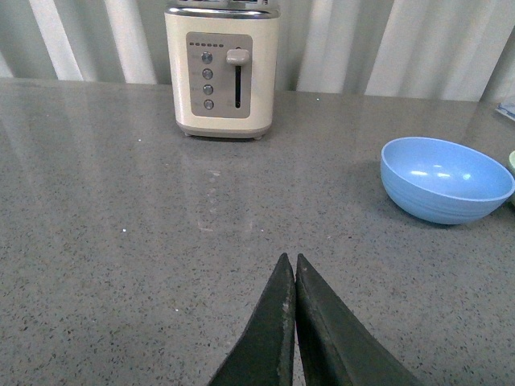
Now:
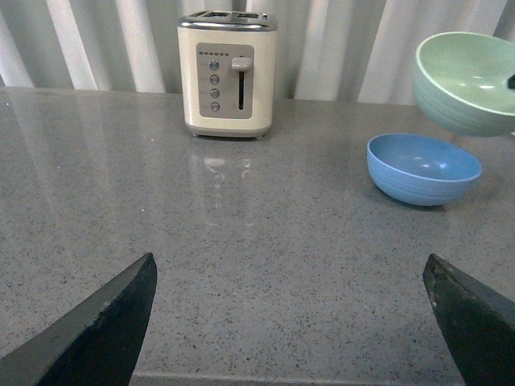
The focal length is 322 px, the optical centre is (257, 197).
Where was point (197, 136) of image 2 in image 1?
[189, 136]
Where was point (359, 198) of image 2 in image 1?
[370, 212]
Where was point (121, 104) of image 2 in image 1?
[108, 97]
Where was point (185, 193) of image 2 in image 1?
[174, 207]
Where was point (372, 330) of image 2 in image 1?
out of view
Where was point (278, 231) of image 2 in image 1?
[279, 256]
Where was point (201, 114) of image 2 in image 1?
[193, 113]
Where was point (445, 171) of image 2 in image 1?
[469, 184]
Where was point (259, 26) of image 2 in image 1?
[258, 13]
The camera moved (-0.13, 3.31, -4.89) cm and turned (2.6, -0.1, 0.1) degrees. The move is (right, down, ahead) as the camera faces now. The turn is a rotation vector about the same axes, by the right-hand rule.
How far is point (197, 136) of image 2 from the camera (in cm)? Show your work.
Match in image 1: (189, 136)
Lens distortion: small
Without the rotation = (189, 136) rotated by (-2.6, 0.1, -0.1) degrees = (190, 151)
Disparity in y = 151 - 136 = 15 px
Pixels from centre = 151 - 197 = -46 px
Depth = (focal length * move down - pixels from centre * move ahead) / disparity = (322 * 3.31 - (-46) * (-4.89)) / 15 = (1065.82 - 224.94) / 15 = 840.88 / 15 = 56.1 cm
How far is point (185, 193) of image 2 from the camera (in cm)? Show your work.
Match in image 1: (174, 207)
Lens distortion: small
Without the rotation = (174, 207) rotated by (-2.6, 0.1, -0.1) degrees = (174, 222)
Disparity in y = 222 - 193 = 29 px
Pixels from centre = 222 - 197 = 25 px
Depth = (focal length * move down - pixels from centre * move ahead) / disparity = (322 * 3.31 - 25 * (-4.89)) / 29 = (1065.82 - (-122.25)) / 29 = 1188.07 / 29 = 41.0 cm
